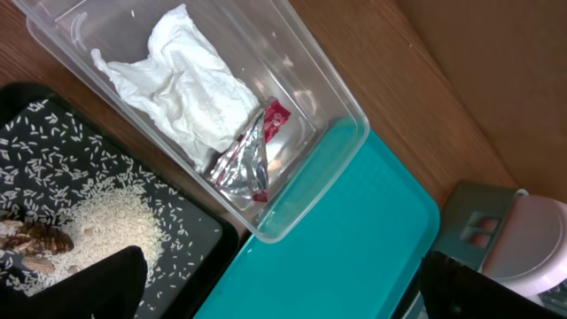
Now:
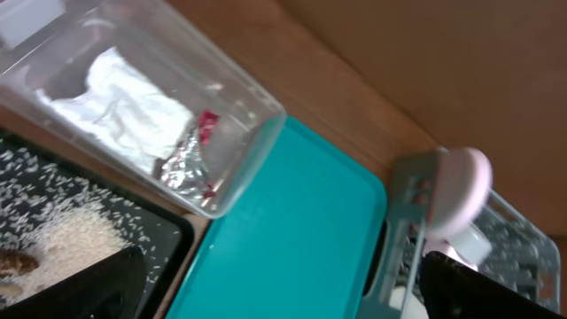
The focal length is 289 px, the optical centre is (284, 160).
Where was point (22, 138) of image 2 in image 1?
[68, 102]
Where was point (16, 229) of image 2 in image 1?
[54, 202]
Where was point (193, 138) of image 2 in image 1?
[255, 132]
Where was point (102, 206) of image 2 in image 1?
[144, 190]
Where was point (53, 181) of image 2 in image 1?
[97, 155]
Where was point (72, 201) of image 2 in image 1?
[114, 181]
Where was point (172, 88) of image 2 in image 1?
[241, 65]
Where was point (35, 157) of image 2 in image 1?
[81, 125]
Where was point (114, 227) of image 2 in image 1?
[154, 215]
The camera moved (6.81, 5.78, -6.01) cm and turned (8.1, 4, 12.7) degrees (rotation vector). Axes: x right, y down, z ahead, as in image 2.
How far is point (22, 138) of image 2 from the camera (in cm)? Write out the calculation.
In image 1: (68, 102)
Lens distortion: small
With the camera's turn undone = (68, 102) rotated by (-8.1, -4, -12.7) degrees = (33, 194)
Disparity in y = 194 - 138 = 56 px
Pixels from centre = 194 - 160 = 34 px
Depth = (focal length * move down - pixels from centre * move ahead) / disparity = (289 * 5.78 - 34 * (-6.01)) / 56 = (1670.42 - (-204.34)) / 56 = 1874.76 / 56 = 33.5 cm
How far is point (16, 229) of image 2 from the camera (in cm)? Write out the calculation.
In image 1: (54, 202)
Lens distortion: small
With the camera's turn undone = (54, 202) rotated by (-8.1, -4, -12.7) degrees = (29, 307)
Disparity in y = 307 - 229 = 78 px
Pixels from centre = 307 - 160 = 147 px
Depth = (focal length * move down - pixels from centre * move ahead) / disparity = (289 * 5.78 - 147 * (-6.01)) / 78 = (1670.42 - (-883.47)) / 78 = 2553.89 / 78 = 32.7 cm
